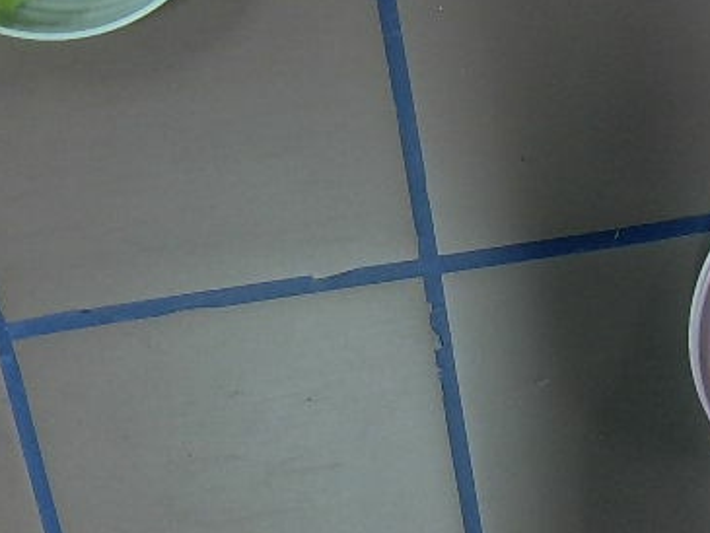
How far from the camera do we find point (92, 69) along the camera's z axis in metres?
0.496

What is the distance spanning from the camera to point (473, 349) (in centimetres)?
49.3

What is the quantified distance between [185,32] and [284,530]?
28.1 cm

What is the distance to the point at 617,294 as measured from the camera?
478 millimetres

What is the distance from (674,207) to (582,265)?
0.189ft

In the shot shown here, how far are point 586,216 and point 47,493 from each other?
347mm

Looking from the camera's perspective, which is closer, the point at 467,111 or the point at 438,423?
the point at 467,111

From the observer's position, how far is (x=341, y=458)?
0.513 m

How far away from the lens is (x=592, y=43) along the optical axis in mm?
457

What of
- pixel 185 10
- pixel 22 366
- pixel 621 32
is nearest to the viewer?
pixel 621 32

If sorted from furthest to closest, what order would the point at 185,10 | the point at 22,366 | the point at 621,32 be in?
the point at 22,366, the point at 185,10, the point at 621,32

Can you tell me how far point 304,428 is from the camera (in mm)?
513

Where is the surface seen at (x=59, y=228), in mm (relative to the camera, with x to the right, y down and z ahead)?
(-159, -20, 514)

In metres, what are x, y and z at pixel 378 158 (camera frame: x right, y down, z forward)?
(0.013, -0.057, 0.483)

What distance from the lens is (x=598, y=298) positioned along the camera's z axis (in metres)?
0.479

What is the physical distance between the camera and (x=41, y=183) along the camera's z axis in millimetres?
511

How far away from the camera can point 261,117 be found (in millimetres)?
488

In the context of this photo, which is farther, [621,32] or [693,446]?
[693,446]

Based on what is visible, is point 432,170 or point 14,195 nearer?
point 432,170

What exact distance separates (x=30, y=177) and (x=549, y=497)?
0.336 metres

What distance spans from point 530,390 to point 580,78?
6.73 inches

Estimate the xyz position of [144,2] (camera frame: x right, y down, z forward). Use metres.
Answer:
(-0.102, -0.130, 0.465)

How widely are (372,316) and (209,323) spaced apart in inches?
3.57
